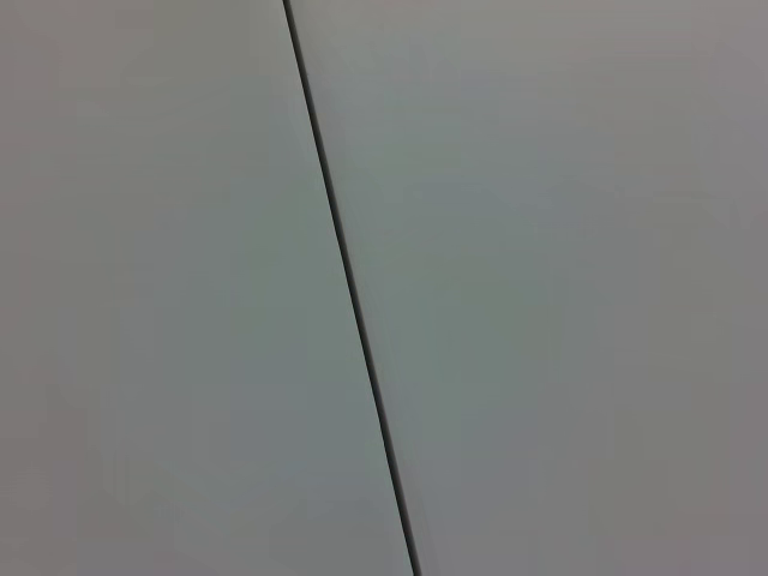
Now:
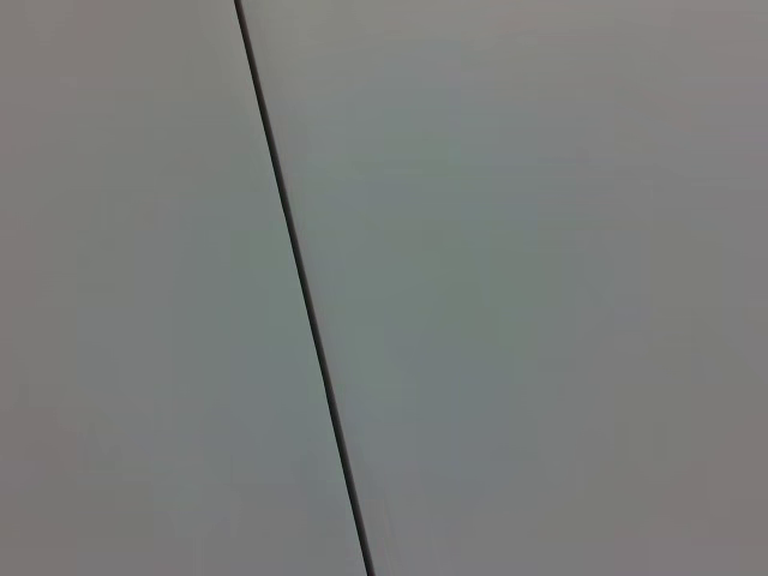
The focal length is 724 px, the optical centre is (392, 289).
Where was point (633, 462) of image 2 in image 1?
[702, 506]
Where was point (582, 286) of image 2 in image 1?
[647, 320]
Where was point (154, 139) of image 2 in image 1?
[211, 170]
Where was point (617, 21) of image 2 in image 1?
[682, 46]
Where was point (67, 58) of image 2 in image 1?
[127, 88]
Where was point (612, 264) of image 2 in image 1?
[679, 298]
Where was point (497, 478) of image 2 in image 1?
[558, 520]
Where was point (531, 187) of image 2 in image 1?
[592, 217]
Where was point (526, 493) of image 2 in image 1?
[589, 537]
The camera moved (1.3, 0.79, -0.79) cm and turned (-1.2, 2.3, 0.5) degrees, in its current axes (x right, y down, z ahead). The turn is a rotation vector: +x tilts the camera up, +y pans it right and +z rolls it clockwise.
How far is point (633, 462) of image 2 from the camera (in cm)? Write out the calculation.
In image 1: (702, 506)
Lens distortion: small
Corrected for the turn = (702, 506) rotated by (1.2, -2.3, -0.5) degrees = (668, 484)
Parallax in x = 668 - 633 = 35 px
Pixels from centre = 668 - 392 = 276 px
Depth = (focal length × move right - pixels from centre × move ahead) / parallax = (724 × 1.3 - 276 × (-0.79)) / 35 = (941.2 - (-218.04)) / 35 = 1159.24 / 35 = 33.1 cm
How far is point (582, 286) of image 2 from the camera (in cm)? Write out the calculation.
In image 1: (647, 320)
Lens distortion: small
Corrected for the turn = (647, 320) rotated by (1.2, -2.3, -0.5) degrees = (615, 302)
Parallax in x = 615 - 582 = 33 px
Pixels from centre = 615 - 392 = 223 px
Depth = (focal length × move right - pixels from centre × move ahead) / parallax = (724 × 1.3 - 223 × (-0.79)) / 33 = (941.2 - (-176.17)) / 33 = 1117.37 / 33 = 33.9 cm
